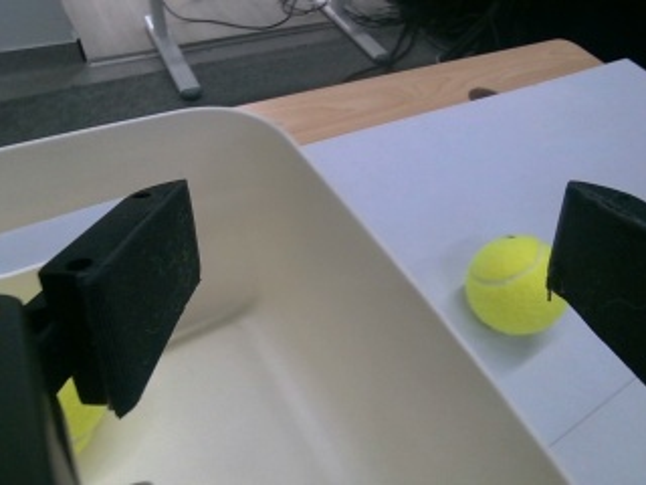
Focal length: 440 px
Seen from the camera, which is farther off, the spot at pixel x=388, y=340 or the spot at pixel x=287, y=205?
the spot at pixel x=287, y=205
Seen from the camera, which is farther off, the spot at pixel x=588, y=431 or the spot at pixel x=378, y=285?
the spot at pixel x=588, y=431
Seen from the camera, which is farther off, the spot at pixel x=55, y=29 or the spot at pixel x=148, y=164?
the spot at pixel x=55, y=29
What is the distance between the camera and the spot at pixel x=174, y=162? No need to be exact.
approximately 20 centimeters
